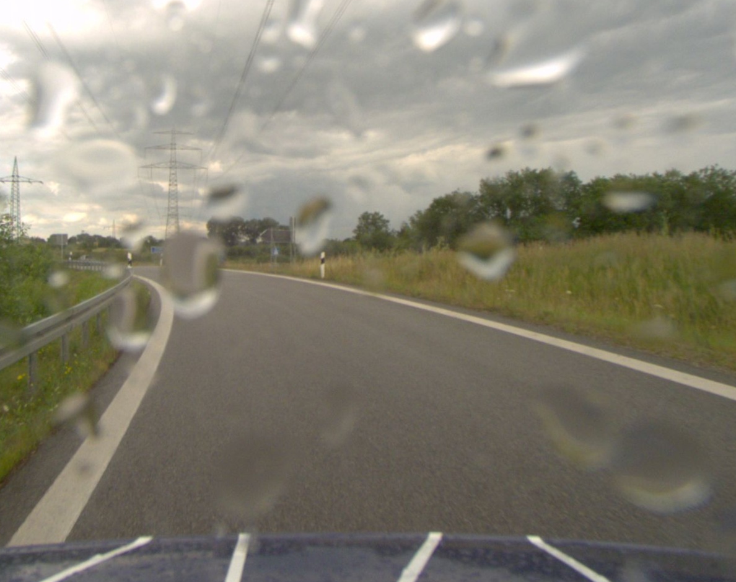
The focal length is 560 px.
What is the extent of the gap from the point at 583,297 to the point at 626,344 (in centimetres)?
591

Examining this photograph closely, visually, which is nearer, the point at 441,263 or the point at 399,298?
the point at 399,298

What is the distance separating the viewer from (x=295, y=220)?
37096 millimetres

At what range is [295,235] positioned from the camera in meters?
37.3

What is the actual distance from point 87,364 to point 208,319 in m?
5.22

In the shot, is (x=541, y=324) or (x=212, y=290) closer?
(x=541, y=324)

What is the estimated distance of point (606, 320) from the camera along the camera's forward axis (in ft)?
40.5

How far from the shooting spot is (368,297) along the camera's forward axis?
1539 cm

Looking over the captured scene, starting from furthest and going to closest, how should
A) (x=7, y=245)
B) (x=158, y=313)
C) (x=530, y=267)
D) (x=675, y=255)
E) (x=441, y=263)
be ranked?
1. (x=441, y=263)
2. (x=530, y=267)
3. (x=675, y=255)
4. (x=158, y=313)
5. (x=7, y=245)

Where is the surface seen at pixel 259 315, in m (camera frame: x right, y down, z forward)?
(-2.48, 0.55, 12.32)

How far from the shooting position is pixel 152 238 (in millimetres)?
63562

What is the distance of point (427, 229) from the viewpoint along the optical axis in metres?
61.4

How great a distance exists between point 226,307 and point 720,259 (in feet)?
35.1

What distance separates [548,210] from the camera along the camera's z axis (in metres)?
58.4

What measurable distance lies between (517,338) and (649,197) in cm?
4958

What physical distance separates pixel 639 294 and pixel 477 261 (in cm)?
784

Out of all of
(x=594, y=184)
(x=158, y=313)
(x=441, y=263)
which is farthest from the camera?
(x=594, y=184)

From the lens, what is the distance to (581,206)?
5303cm

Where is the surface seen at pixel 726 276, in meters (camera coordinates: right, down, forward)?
(6.97, -0.36, 13.35)

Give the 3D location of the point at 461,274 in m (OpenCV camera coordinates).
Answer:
(3.10, -0.63, 21.67)

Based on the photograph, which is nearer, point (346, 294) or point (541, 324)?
point (541, 324)

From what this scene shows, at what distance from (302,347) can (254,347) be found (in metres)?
0.78

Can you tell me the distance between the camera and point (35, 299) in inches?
524
